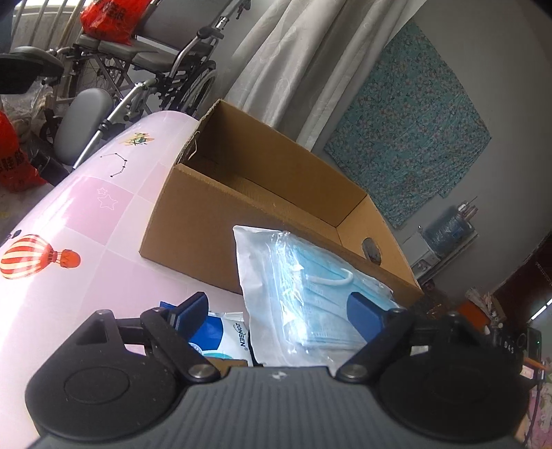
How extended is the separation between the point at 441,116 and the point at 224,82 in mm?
1499

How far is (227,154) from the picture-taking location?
18.66 inches

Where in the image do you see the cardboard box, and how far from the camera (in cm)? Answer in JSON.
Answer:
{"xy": [276, 193], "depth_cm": 53.8}

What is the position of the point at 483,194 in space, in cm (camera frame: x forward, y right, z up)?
(182.5, 195.8, 41.3)

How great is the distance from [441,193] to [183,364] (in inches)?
91.25

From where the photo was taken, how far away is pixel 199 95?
1.040m

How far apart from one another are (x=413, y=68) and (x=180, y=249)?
1.791 metres

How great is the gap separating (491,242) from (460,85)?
189.4 centimetres

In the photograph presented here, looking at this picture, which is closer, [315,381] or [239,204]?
[315,381]

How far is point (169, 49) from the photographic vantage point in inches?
38.36

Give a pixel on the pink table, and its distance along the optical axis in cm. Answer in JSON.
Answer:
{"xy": [86, 207], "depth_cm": 23.6}

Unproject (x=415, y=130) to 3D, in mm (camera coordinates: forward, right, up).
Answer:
(1512, 982, 762)

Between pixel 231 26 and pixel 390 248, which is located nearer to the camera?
pixel 390 248

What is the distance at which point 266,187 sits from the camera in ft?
1.727

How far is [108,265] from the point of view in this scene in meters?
0.214

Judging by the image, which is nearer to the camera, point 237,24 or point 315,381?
point 315,381

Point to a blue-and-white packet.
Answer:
(224, 340)

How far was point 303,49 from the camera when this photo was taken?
70.0 cm

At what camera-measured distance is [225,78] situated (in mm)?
1045

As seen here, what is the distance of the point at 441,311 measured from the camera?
1848 mm
